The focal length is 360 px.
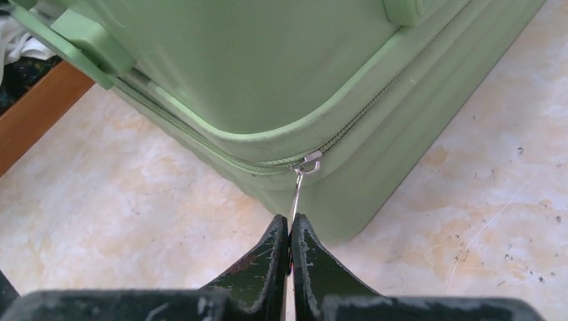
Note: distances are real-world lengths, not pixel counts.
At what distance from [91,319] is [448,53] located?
0.215 meters

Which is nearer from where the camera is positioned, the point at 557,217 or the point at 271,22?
the point at 271,22

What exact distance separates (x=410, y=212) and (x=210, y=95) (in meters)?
0.182

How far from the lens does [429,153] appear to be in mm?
276

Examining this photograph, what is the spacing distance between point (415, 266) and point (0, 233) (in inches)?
17.13

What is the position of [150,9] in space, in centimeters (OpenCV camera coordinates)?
(-3.9, -4.5, 10.9)

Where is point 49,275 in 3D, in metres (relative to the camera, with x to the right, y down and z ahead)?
(-0.220, 0.109, 0.343)

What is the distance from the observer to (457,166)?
0.262 m

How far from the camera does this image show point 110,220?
0.357 m

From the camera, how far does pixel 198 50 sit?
0.114 meters

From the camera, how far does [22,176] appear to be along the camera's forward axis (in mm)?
454

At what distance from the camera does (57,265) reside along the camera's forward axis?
346 millimetres

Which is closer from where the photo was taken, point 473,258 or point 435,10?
point 435,10

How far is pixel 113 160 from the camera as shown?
409 millimetres

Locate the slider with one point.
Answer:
(310, 164)

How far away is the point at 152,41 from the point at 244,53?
1.29 inches

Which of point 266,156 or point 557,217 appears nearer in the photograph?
point 266,156

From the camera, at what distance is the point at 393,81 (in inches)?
6.45
